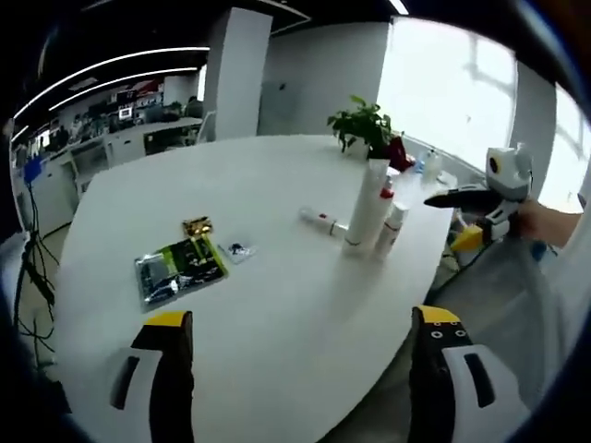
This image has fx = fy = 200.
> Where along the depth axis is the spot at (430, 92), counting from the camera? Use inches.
60.1 in
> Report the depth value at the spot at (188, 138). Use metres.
2.056 m
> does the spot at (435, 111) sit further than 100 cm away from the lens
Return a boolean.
true
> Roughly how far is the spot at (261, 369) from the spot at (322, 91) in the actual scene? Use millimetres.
3150 mm
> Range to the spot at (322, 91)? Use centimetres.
247.1 cm
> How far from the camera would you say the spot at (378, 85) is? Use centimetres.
192.9 cm
